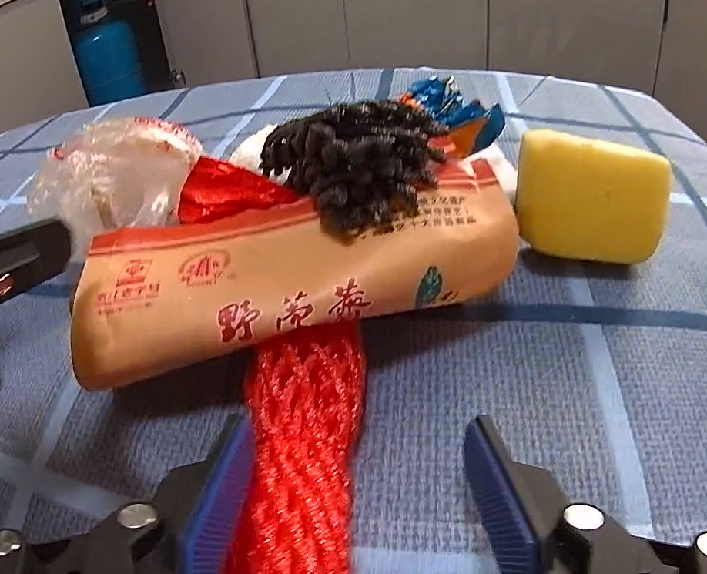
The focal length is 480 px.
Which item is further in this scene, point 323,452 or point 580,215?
point 580,215

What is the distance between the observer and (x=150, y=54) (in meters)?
1.687

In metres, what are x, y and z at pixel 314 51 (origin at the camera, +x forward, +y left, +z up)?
(1.341, 0.120, 0.730)

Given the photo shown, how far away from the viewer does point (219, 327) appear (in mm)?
139

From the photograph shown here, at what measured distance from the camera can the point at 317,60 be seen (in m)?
1.357

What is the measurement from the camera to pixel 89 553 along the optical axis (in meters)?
0.059

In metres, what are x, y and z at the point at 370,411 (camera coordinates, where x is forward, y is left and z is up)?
(0.158, -0.006, -0.042)

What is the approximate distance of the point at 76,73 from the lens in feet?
4.399

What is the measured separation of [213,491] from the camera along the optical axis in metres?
0.082

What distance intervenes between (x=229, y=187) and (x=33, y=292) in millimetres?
138

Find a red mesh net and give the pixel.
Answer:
(305, 495)

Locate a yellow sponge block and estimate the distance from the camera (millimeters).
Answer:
(590, 203), 180 millimeters

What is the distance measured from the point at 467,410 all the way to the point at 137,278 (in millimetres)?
118

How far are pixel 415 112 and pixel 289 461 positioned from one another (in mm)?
118

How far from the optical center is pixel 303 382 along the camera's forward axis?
0.138 meters

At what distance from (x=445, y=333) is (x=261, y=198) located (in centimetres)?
9.5

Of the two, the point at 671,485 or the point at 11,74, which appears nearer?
the point at 671,485

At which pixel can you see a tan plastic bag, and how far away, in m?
(278,280), 0.145 m

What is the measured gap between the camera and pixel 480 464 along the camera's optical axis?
98 millimetres

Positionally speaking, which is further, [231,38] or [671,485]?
[231,38]
